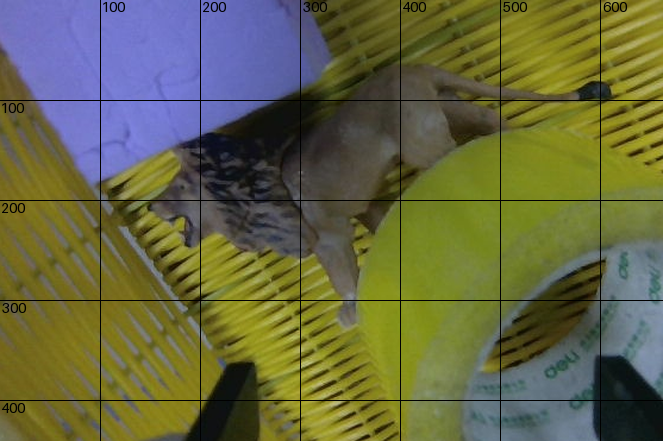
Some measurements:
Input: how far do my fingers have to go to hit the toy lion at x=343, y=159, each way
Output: left 0.9 in; up 2.4 in; forward 0.3 in
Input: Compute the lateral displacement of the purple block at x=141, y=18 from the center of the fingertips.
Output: left 2.5 in
